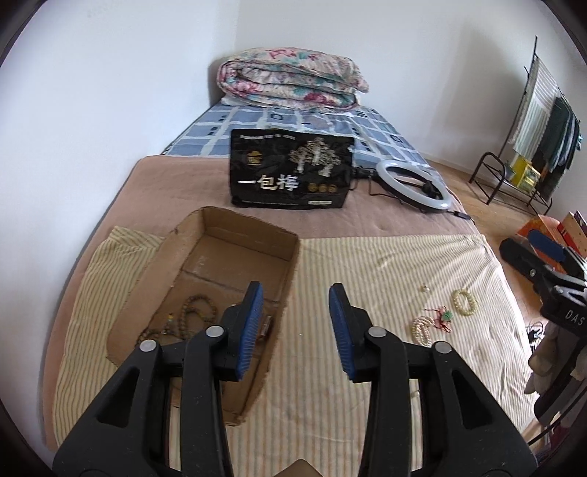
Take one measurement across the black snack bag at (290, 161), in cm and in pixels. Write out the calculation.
Real span ≈ 15.0 cm
Edges: (289, 208), (292, 130)
Span in pixels = √((292 - 289)² + (208 - 130)²) = 78 px
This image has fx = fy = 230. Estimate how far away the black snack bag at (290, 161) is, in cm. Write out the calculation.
Distance from the camera = focal length × real span / span in pixels = 230 × 15.0 / 78 = 44.2 cm
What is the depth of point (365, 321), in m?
0.08
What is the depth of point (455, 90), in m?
1.22
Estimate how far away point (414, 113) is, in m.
1.44
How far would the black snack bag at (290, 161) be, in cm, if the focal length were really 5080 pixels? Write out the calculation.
Distance from the camera = focal length × real span / span in pixels = 5080 × 15.0 / 78 = 976.9 cm
